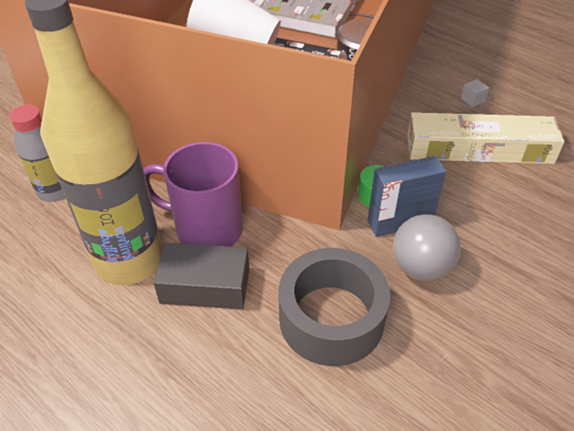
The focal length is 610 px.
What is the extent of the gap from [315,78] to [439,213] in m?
0.25

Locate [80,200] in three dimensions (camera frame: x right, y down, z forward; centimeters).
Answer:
(-18.6, -1.3, 54.5)

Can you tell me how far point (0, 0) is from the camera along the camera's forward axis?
24.42 inches

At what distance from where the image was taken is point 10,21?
63.6 cm

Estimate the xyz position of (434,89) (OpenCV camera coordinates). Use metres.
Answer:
(0.210, -0.180, 0.864)

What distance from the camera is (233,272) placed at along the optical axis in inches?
23.69

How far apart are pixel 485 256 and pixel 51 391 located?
0.46 meters

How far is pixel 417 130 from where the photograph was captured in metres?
0.74

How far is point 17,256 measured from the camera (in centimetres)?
66.5

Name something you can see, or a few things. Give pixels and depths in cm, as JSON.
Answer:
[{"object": "bottle", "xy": [35, 153], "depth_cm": 66.3}, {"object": "ball", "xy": [426, 247], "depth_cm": 59.3}, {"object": "box", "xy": [404, 193], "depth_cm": 63.8}]

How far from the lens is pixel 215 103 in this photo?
616 millimetres

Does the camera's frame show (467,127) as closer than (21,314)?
No

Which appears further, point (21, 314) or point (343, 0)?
point (343, 0)

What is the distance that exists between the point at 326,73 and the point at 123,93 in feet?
0.79

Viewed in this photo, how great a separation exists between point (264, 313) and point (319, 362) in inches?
3.10

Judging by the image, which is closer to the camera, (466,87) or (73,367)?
(73,367)

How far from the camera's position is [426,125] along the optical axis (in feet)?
2.47

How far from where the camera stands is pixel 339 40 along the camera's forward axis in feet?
2.93
